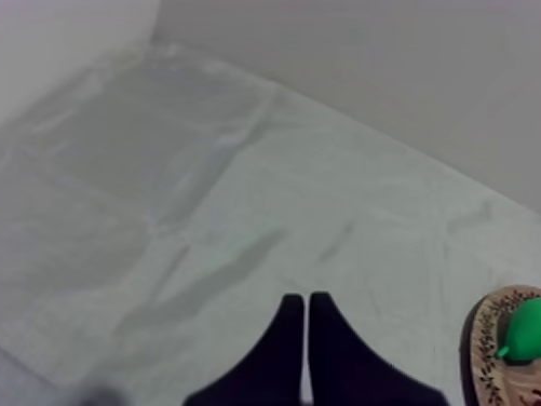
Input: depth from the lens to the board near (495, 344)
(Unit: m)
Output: 0.350 metres
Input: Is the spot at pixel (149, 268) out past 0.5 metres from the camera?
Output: no
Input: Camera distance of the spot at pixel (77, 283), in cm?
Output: 31.3 centimetres
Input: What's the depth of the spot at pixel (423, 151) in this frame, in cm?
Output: 64.5 centimetres
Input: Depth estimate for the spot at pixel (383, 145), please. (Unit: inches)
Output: 24.6 inches
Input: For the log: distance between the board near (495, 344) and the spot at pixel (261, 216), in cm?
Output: 27.4 centimetres
